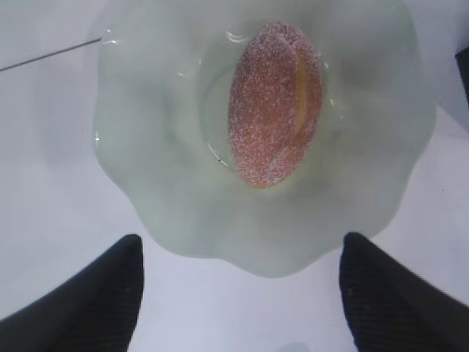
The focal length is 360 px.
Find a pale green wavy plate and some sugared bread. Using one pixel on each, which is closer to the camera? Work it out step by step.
Pale green wavy plate: pixel (147, 169), depth ≈ 24.8 cm
Sugared bread: pixel (275, 103), depth ≈ 22.0 cm
Comparison: 22.0 < 24.8
Answer: sugared bread
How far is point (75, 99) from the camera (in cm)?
29.1
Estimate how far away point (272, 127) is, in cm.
22.2
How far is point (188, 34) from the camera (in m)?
0.265
